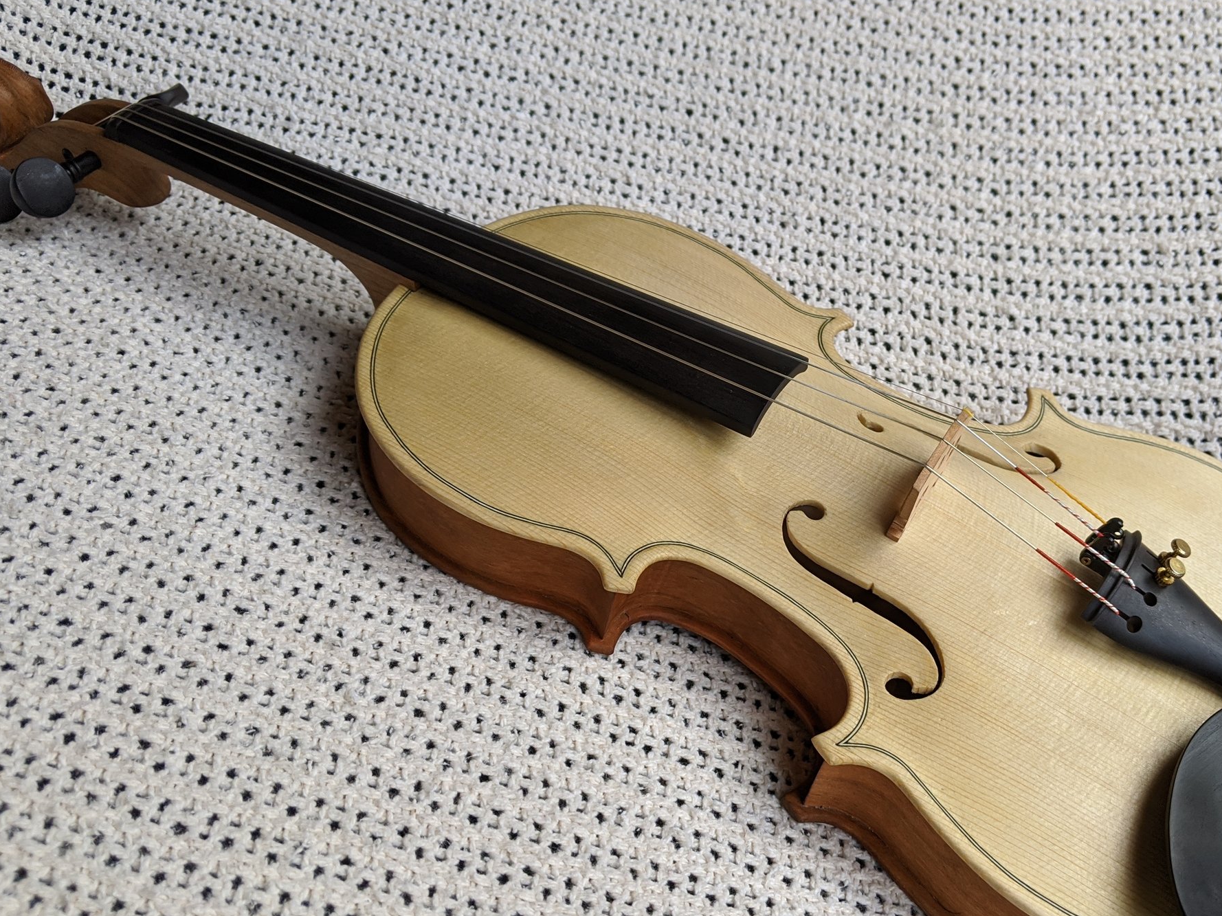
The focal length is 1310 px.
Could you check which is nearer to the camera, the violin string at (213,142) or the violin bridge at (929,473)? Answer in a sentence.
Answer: Looking at the violin string at (213,142) and the violin bridge at (929,473), what sits nearer the lens is the violin bridge.
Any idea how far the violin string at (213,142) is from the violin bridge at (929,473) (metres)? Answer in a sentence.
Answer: The direct distance between the violin string at (213,142) and the violin bridge at (929,473) works out to 0.242 m.
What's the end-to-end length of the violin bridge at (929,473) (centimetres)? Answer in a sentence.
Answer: The longest measurement of the violin bridge at (929,473) is around 4.0 cm.
